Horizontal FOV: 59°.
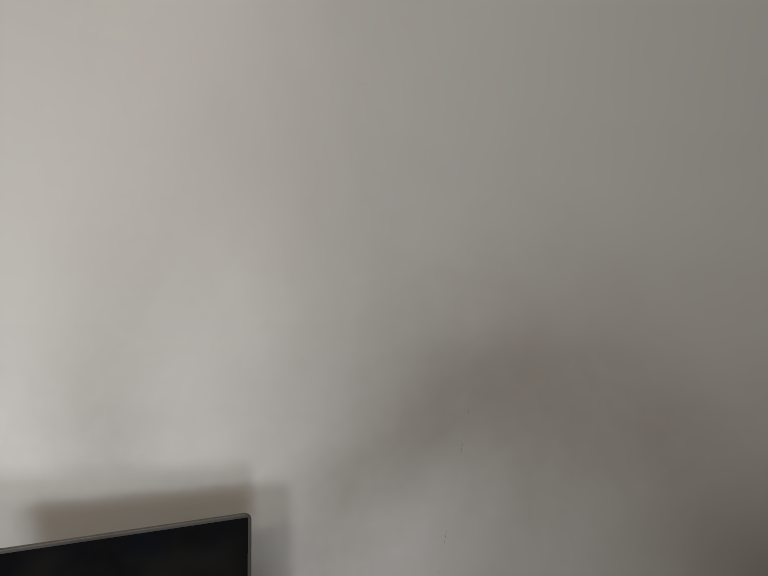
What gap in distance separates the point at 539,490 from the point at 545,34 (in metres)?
0.861

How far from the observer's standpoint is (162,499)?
1171 mm

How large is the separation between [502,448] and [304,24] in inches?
32.49

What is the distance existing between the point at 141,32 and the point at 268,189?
25.5 centimetres

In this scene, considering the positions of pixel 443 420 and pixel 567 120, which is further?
pixel 443 420

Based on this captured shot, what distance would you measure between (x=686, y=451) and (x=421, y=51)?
97.9 centimetres

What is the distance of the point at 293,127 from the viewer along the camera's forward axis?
3.045 ft

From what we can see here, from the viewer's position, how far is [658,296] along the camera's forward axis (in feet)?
3.877

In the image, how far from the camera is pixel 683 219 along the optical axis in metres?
1.120

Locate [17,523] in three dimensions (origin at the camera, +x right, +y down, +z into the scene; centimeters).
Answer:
(-61.7, 39.6, 113.5)

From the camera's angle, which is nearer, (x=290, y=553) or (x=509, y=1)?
(x=509, y=1)

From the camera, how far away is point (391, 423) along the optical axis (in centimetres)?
119.4

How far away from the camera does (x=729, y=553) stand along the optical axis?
61.28 inches

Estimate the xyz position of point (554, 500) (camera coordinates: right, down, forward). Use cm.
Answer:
(34.5, 43.0, 136.3)

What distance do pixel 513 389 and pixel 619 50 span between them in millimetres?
587

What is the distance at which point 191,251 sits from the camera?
98.0cm

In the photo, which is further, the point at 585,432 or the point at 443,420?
the point at 585,432

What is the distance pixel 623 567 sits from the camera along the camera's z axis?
1.504 meters

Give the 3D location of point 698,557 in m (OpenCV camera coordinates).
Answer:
(0.719, 0.616, 1.541)

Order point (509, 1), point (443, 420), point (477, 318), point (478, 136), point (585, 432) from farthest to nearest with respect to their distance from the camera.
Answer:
point (585, 432)
point (443, 420)
point (477, 318)
point (478, 136)
point (509, 1)

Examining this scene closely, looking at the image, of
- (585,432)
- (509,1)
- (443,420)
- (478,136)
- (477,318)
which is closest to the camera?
(509,1)

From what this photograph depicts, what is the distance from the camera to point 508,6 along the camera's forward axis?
911 mm
